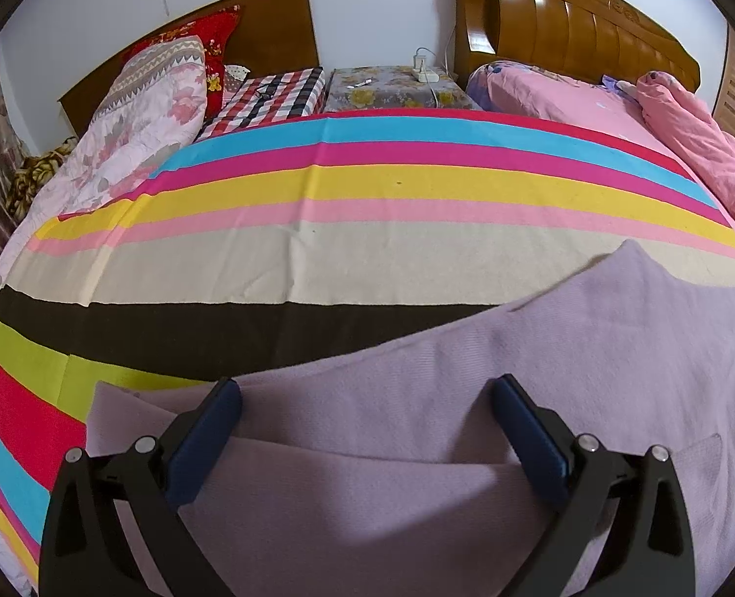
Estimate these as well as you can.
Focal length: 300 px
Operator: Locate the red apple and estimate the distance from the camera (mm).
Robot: not in view
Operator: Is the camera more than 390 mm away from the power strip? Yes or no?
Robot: yes
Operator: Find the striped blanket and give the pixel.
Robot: (319, 189)
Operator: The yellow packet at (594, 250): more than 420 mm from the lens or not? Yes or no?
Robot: yellow packet not found
